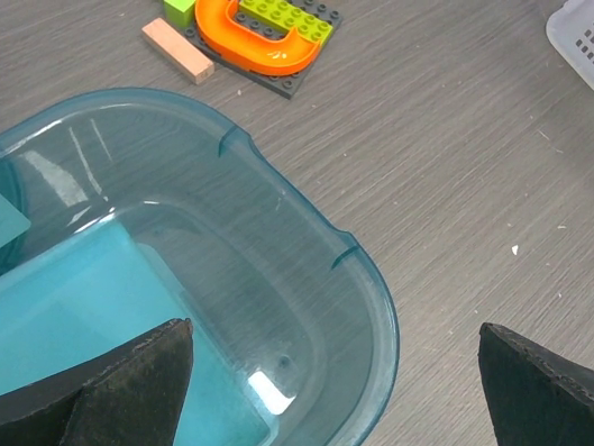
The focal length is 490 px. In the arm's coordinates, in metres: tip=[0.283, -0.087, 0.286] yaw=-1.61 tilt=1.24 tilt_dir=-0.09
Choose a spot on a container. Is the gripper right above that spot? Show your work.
Container: at (158, 229)
Going straight down, the gripper lands at: (283, 410)
Offset right in the image ≈ -0.105 m
Offset up in the image ≈ 0.127 m
Image right, in the arm's axes = (cos(yaw), sin(yaw)) = (cos(-1.61), sin(-1.61)) = (-0.039, -0.999)
Image up, in the arm's axes = (-sin(yaw), cos(yaw)) = (0.999, -0.039)
Move = offset right × image right + offset up × image up = -0.105 × (-0.039, -0.999) + 0.127 × (0.999, -0.039) = (0.131, 0.100) m
New position = tip + move = (0.283, -0.087) + (0.131, 0.100) = (0.414, 0.013) m
Length of the move = √(0.131² + 0.100²) = 0.165 m
Lined up (within 0.02 m)? 0.165 ≥ 0.02, so no
